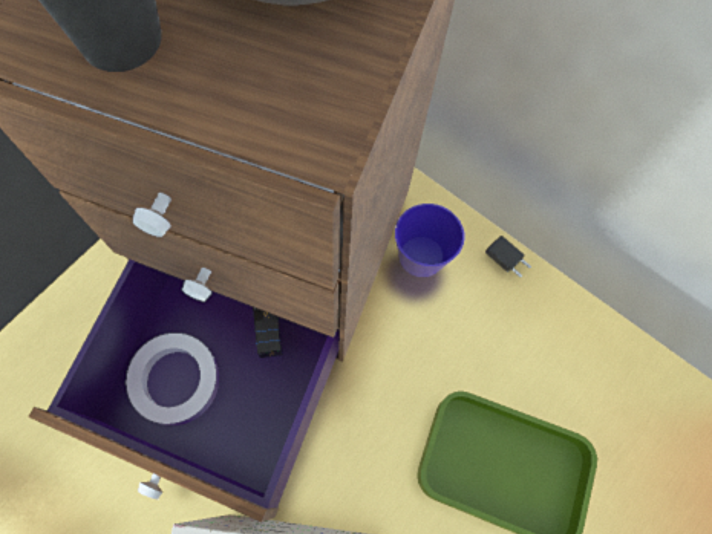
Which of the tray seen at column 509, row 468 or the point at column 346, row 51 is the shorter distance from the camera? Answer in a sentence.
The tray seen at column 509, row 468 and the point at column 346, row 51 differ in depth, and the closer of them is the point at column 346, row 51.

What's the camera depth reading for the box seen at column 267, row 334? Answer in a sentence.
The z-distance from the camera to the box seen at column 267, row 334 is 78.3 centimetres.

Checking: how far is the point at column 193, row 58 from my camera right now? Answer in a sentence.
In camera coordinates, the point at column 193, row 58 has a depth of 39.1 centimetres.

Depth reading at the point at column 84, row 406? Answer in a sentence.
From the viewpoint of this photo, the point at column 84, row 406 is 72.3 centimetres away.

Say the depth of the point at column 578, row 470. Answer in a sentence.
In this image, the depth of the point at column 578, row 470 is roughly 77.7 centimetres.

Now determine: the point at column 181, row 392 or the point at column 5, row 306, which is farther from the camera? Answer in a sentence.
Looking at the point at column 181, row 392 and the point at column 5, row 306, the one further back is the point at column 5, row 306.

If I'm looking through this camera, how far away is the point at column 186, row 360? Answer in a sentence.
The point at column 186, row 360 has a depth from the camera of 79.9 centimetres.

